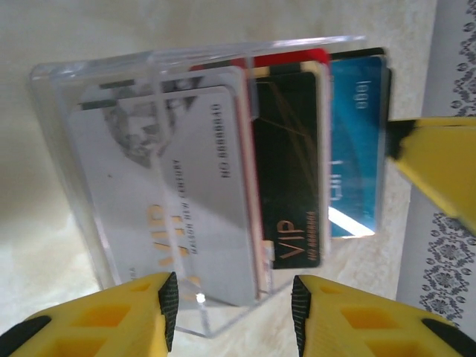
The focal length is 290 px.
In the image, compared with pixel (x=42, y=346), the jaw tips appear higher.
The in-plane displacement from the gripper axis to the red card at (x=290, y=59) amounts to 0.020 m to the right and 0.065 m up.
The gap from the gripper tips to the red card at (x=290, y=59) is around 0.082 m.
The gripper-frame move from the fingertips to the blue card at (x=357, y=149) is 0.056 m to the right, 0.026 m up and 0.058 m forward.
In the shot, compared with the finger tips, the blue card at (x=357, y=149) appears higher.
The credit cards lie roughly 0.038 m from the fingertips.
